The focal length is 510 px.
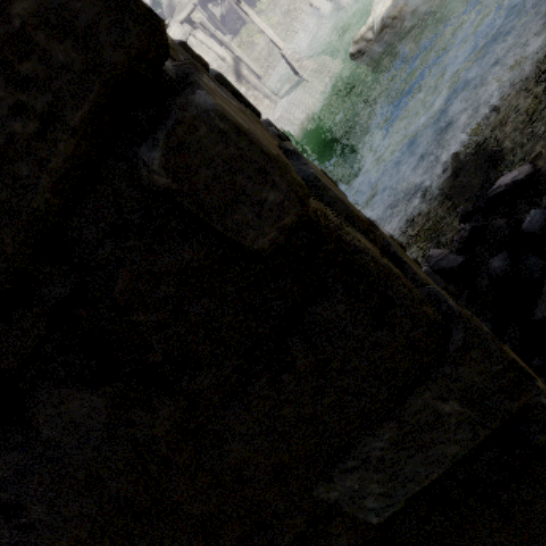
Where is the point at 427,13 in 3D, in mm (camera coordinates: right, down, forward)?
(5579, -8863, 19641)

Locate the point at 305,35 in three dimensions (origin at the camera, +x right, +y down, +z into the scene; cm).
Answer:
(209, -1327, 3247)

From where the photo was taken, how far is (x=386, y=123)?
61.6ft

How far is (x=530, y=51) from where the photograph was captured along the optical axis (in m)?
12.3

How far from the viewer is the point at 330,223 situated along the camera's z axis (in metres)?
1.33

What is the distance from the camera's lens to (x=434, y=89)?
1700cm

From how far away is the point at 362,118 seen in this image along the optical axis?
21.1m

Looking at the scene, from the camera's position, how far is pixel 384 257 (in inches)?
65.5

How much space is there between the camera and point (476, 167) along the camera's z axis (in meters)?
10.4

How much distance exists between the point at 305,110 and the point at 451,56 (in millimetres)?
10698

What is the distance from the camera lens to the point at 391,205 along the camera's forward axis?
46.8 feet

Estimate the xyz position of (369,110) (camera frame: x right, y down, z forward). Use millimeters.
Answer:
(3850, -6061, 21070)

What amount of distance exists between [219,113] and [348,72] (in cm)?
2608

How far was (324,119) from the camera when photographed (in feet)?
81.1
